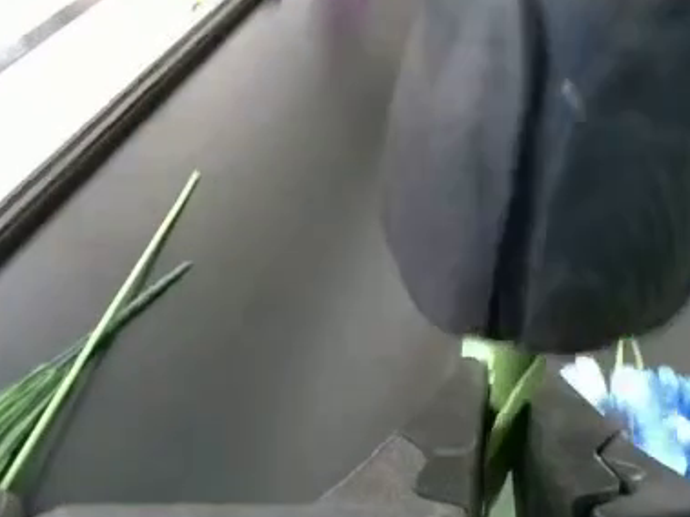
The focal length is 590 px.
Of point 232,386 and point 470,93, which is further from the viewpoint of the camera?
point 232,386

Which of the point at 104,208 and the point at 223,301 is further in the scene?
the point at 104,208

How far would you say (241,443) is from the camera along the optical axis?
41.5cm

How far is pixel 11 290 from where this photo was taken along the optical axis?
1.554ft

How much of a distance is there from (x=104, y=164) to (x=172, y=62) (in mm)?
140

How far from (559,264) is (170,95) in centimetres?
60.6

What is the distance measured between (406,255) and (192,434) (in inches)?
14.87

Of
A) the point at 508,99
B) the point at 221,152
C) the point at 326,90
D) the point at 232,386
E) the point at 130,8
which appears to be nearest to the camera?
the point at 508,99

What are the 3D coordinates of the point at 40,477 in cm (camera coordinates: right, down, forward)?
(-18.8, 13.8, 39.5)

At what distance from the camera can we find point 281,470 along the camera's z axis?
1.330 ft

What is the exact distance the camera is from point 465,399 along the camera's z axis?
8.3cm

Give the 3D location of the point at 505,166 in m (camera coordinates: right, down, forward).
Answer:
(0.018, -0.010, 0.064)

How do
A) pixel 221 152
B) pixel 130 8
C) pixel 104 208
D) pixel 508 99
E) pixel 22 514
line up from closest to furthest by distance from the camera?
pixel 508 99 < pixel 22 514 < pixel 104 208 < pixel 221 152 < pixel 130 8

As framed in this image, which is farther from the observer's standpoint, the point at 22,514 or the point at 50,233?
the point at 50,233

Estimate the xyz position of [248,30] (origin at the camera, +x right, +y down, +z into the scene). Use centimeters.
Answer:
(-10.5, -25.6, 69.5)

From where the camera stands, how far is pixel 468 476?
0.06 m

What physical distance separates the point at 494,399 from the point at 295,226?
453mm

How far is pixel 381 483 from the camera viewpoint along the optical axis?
6.1cm

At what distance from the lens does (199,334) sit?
0.46 metres

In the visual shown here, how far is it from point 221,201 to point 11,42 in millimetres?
1758

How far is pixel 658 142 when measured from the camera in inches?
2.31

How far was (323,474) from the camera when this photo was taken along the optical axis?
40.5 centimetres

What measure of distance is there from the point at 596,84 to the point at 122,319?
0.45 meters
